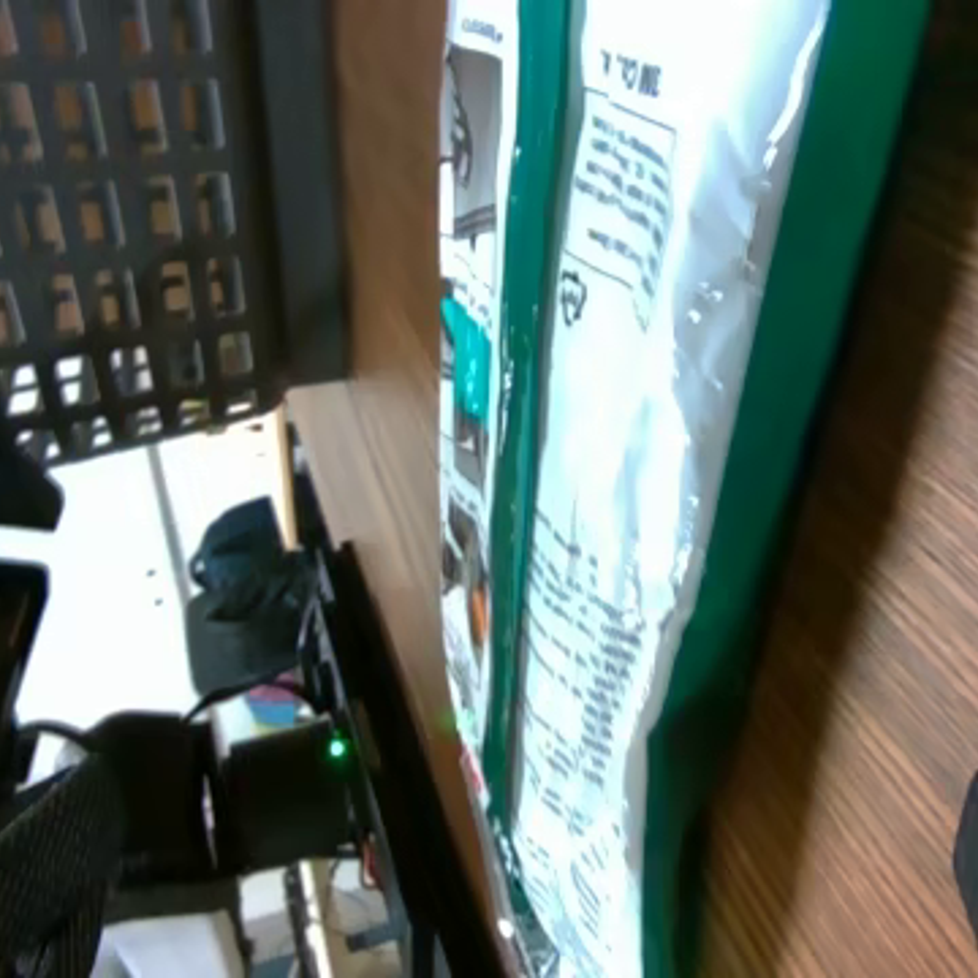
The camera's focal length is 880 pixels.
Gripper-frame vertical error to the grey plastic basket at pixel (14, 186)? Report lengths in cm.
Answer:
Shift 3.7 cm up.
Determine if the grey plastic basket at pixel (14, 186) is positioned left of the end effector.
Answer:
Yep
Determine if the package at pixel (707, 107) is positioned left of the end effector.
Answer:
Nope
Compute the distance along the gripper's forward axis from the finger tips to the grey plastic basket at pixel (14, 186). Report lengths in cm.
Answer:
27.8 cm.
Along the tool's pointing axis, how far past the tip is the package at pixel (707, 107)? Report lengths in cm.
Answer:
The package at pixel (707, 107) is 2.8 cm ahead.
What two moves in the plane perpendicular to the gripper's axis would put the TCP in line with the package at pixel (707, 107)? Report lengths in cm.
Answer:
The gripper should go 1.7 cm right and 6.9 cm up.
